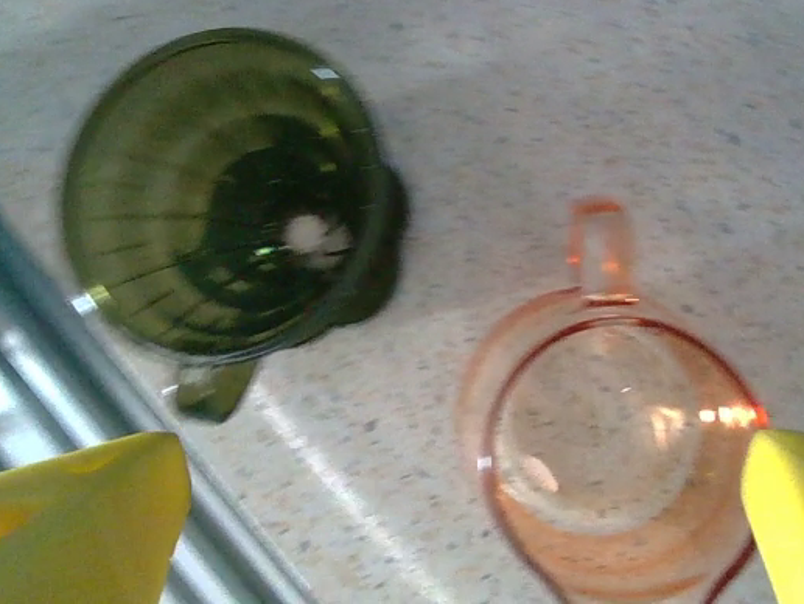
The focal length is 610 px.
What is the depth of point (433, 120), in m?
0.269
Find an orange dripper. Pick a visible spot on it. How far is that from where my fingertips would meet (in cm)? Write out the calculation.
Where the fingertips would meet: at (463, 463), depth ≈ 9.3 cm
Orange dripper: at (608, 449), depth ≈ 24.0 cm
Forward = object depth - fingertip depth = 24.0 - 9.3 = 14.7 cm
Right of the fingertips ≈ 5.9 cm
Down from the fingertips ≈ 4.9 cm
Straight-line distance = √(forward² + right² + down²) = √(14.7² + 5.9² + 4.9²) = 16.6 cm
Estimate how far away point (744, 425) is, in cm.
23.6
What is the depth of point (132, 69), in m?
0.193
